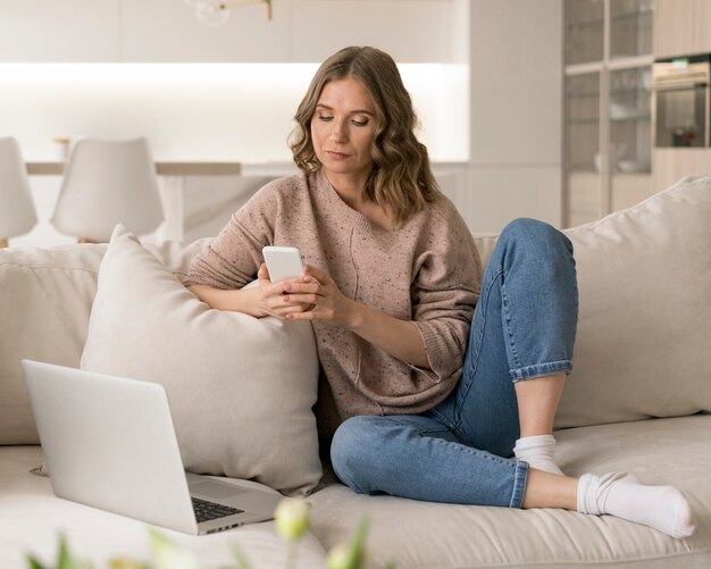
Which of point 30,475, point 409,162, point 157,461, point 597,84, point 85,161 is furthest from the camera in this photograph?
point 597,84

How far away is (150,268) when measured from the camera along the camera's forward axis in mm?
1896

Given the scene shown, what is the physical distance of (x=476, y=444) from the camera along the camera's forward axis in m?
1.97

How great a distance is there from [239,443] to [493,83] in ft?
16.8

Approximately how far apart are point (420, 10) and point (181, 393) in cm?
551

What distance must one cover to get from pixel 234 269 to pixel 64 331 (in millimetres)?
323

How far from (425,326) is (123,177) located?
3326mm

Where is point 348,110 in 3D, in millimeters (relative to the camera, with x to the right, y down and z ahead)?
(-14, -327, 2066)

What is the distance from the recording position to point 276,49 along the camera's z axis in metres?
6.70

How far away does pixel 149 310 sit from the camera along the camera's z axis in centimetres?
180

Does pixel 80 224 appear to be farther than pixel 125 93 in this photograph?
No

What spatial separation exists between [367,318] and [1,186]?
3.48m

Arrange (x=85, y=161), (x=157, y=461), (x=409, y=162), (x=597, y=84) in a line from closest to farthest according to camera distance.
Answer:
(x=157, y=461) → (x=409, y=162) → (x=85, y=161) → (x=597, y=84)

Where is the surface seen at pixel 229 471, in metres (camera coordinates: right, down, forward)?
(-0.20, 0.30, 1.77)

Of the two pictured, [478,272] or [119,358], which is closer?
[119,358]

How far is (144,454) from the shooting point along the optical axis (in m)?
1.43

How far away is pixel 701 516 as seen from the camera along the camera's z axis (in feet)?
5.44

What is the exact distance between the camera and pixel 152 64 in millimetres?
6832

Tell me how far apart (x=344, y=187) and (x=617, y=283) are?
1.87 ft

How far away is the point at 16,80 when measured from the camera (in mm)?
6801

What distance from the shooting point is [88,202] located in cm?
500

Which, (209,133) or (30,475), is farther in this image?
(209,133)

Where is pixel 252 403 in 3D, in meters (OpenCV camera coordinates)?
(-0.16, 0.19, 1.75)
